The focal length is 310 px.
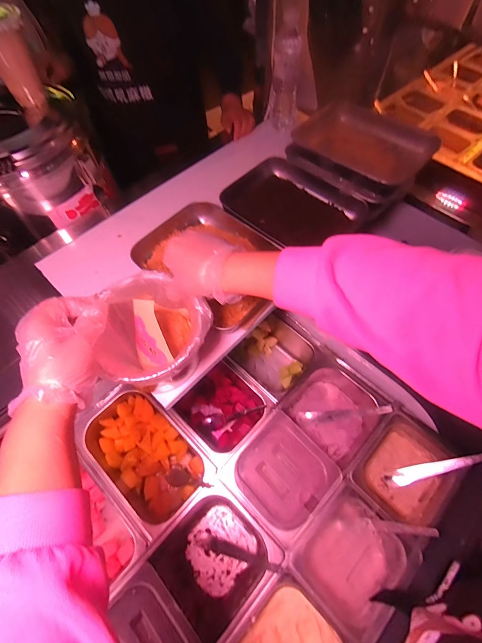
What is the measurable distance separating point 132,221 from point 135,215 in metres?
0.015

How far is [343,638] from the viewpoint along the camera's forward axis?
471 mm

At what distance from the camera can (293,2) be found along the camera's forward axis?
64.0cm

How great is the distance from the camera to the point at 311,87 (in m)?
0.732

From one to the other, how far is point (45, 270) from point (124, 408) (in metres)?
0.322

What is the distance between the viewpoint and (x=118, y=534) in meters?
0.626

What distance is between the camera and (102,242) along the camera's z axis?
0.640 meters

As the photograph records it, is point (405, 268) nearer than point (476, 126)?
Yes

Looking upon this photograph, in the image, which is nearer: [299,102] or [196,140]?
[299,102]

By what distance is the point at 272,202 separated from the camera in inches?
26.20

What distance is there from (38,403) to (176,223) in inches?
17.06

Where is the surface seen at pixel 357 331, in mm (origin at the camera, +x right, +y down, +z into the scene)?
(105, 9, 282)

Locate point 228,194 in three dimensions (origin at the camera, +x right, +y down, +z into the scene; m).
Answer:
(-0.028, -0.275, 0.676)

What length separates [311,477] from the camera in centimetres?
59.5

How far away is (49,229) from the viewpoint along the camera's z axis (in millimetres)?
749

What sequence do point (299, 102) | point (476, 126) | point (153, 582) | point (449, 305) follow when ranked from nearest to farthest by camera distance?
point (449, 305)
point (153, 582)
point (299, 102)
point (476, 126)

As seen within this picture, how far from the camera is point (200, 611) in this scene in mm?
544

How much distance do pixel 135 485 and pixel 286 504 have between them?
11.71 inches

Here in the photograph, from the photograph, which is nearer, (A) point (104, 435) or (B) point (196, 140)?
(A) point (104, 435)

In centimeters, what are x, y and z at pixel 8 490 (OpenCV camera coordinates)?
(-17.5, 12.7, 23.4)

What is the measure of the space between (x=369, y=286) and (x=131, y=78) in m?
0.874

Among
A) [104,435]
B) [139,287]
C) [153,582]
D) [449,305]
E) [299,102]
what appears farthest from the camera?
[299,102]

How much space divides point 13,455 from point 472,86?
173.2cm
